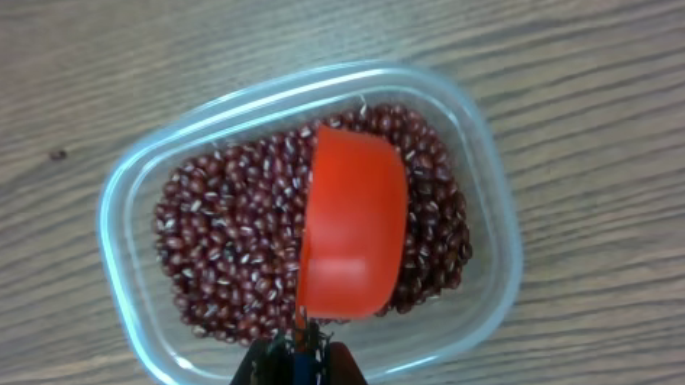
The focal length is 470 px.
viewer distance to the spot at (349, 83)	17.7 centimetres.
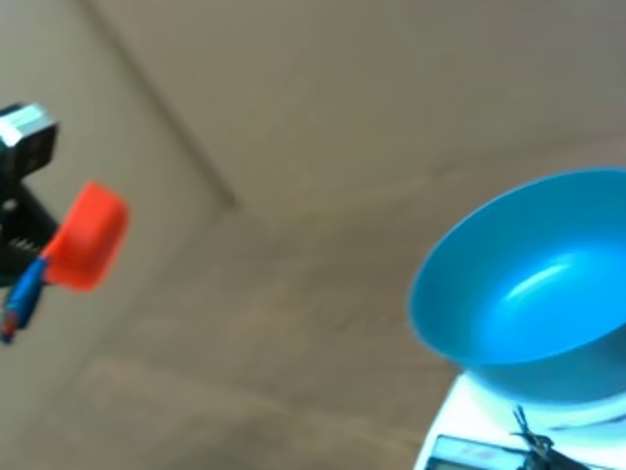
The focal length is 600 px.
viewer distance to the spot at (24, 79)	90.9 centimetres.
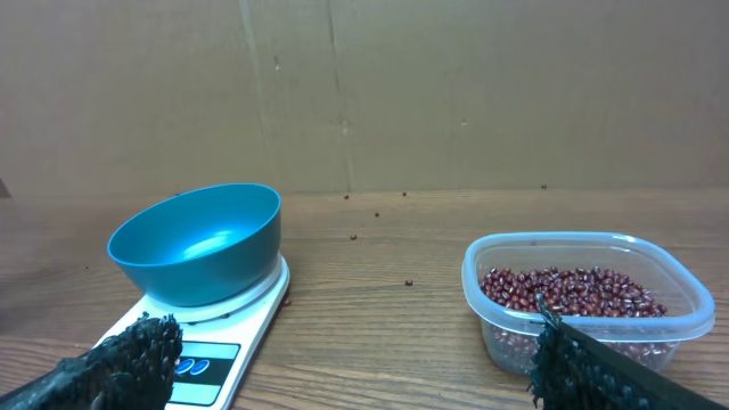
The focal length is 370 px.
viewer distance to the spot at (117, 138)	71.1 centimetres.
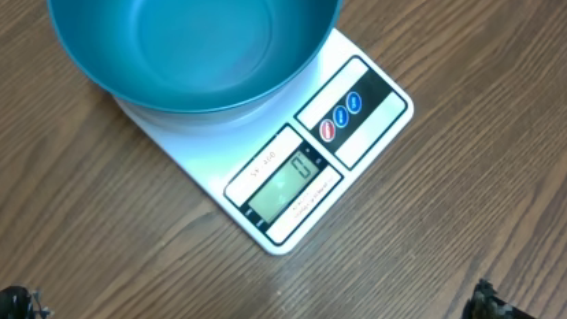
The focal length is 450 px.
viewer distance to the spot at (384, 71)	35.0 centimetres.
